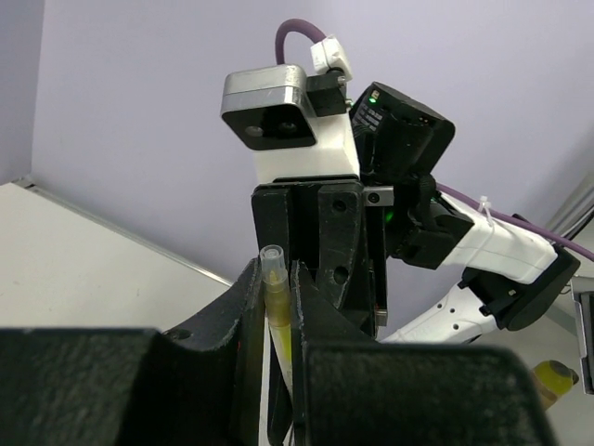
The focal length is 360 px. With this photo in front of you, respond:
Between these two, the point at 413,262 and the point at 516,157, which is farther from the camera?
the point at 516,157

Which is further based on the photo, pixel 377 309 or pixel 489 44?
pixel 489 44

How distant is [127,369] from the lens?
32 millimetres

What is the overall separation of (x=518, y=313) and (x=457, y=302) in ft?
0.24

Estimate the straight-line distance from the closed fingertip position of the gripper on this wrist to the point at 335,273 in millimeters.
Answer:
41

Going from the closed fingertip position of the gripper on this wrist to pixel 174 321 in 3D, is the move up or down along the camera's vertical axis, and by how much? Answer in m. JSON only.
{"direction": "down", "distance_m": 0.154}

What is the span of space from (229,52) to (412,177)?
498 millimetres

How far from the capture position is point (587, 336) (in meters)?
0.53

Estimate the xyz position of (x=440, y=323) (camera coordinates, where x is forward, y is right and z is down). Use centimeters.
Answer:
(48.9, 19.6, 13.3)

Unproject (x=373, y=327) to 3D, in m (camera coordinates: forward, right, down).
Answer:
(0.212, 0.046, 0.060)

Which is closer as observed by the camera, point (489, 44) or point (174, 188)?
point (489, 44)

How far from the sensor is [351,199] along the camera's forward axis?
0.18 metres

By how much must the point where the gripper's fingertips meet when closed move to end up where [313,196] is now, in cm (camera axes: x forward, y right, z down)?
(4.3, 1.5, -3.3)

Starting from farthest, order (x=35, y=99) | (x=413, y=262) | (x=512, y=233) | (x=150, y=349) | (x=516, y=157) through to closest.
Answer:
(x=35, y=99)
(x=516, y=157)
(x=512, y=233)
(x=413, y=262)
(x=150, y=349)

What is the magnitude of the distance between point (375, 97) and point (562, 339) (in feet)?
2.76

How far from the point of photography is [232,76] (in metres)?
0.18

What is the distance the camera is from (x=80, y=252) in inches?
26.75

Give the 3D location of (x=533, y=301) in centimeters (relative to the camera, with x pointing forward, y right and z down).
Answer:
(43.3, 28.6, 9.2)

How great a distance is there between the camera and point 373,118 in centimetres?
24.4

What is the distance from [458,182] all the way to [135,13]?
0.66 m

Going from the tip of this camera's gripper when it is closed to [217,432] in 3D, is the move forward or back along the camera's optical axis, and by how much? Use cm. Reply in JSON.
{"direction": "back", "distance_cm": 9.6}

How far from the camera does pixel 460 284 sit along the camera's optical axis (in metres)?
0.50

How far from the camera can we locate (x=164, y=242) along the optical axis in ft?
2.73

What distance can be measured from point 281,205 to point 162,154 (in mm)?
629

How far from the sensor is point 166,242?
32.82 inches

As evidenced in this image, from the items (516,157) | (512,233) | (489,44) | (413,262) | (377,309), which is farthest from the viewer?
(516,157)

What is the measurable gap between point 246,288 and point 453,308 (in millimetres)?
453
